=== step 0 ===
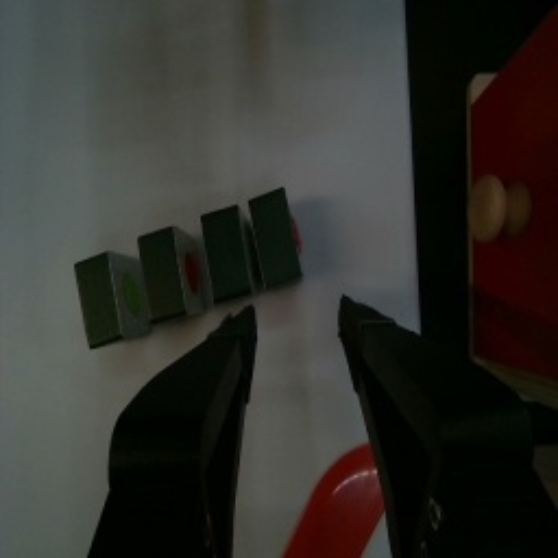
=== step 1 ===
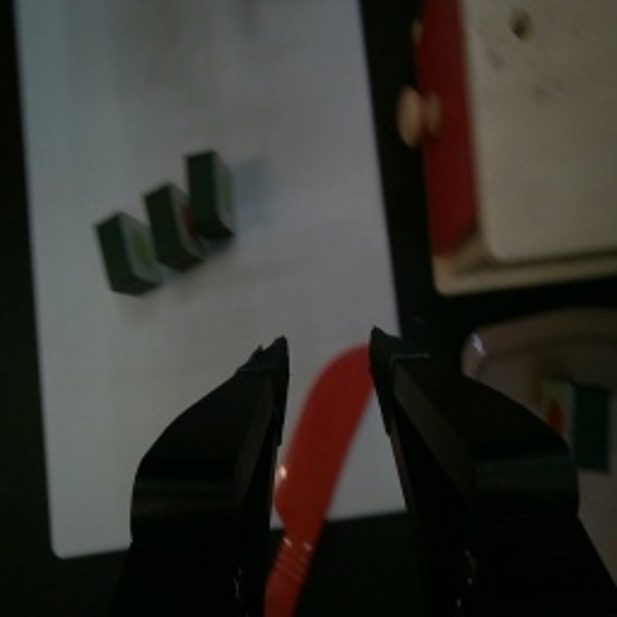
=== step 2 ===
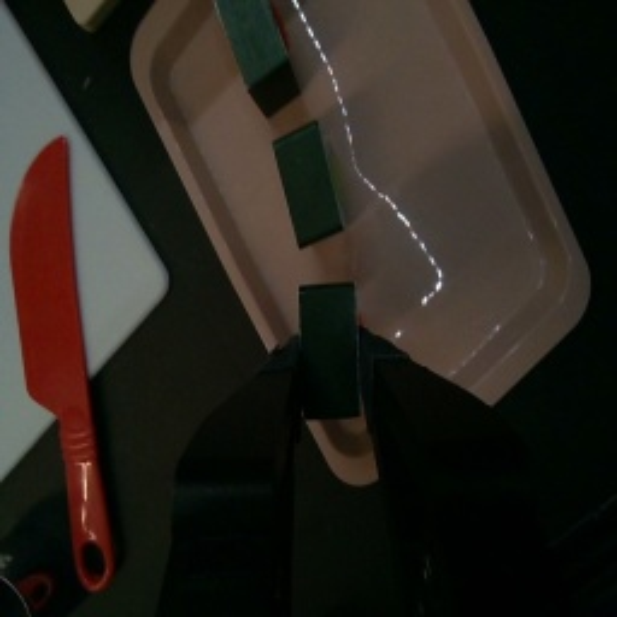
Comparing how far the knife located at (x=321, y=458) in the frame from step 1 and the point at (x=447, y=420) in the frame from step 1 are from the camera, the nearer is the point at (x=447, y=420) in the frame from step 1.
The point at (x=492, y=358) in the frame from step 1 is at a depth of 250mm.
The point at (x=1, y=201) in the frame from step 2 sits 211mm from the camera.
